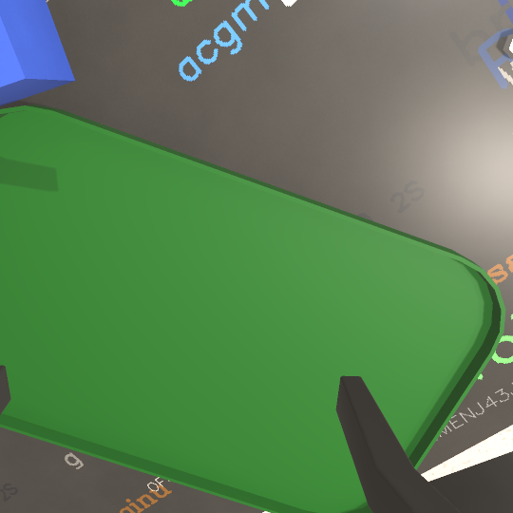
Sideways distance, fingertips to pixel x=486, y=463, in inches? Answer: Right: 7.5 in.
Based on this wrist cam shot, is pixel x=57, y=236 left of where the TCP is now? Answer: Yes.
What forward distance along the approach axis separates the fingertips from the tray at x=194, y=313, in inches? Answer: 5.3 in.
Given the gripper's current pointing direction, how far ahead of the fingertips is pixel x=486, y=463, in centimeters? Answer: 16.4 cm.
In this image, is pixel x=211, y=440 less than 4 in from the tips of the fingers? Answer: No.
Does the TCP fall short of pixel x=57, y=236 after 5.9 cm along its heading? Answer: Yes.
